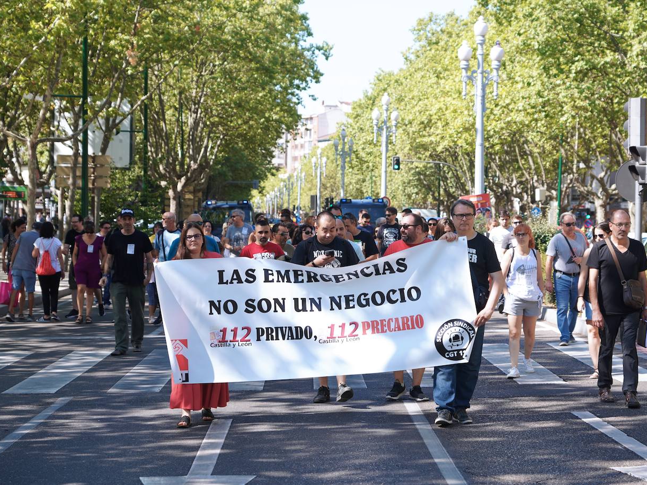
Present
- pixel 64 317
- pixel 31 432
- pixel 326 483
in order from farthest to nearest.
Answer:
1. pixel 64 317
2. pixel 31 432
3. pixel 326 483

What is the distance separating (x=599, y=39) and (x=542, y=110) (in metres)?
3.21

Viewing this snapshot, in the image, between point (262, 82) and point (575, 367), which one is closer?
point (575, 367)

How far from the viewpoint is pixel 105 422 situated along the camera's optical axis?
8810 millimetres

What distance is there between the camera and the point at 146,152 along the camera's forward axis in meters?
36.4

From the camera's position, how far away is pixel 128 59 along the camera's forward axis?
2891cm

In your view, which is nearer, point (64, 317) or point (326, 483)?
point (326, 483)

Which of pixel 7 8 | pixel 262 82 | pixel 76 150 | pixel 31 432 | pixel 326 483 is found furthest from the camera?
pixel 262 82

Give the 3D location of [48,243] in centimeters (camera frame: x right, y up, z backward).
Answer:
(-472, -1, -1782)

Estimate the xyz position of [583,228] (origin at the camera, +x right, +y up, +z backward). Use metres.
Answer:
(7.59, 0.39, -30.20)

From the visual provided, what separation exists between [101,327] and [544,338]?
23.0ft

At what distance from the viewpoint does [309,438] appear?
808 centimetres

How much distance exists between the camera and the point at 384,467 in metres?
7.06

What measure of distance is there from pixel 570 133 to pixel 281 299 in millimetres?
39716

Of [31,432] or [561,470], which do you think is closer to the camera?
[561,470]

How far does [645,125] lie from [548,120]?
23.8 meters

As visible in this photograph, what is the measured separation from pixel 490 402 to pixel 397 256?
177cm

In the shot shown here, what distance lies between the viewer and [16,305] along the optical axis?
18.8m

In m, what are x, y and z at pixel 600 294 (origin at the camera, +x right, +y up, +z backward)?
(2.61, -0.49, -9.73)

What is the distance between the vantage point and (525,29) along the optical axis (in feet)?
117

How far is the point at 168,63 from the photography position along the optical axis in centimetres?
3393

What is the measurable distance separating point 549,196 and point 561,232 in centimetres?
4160

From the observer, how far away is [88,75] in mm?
30249
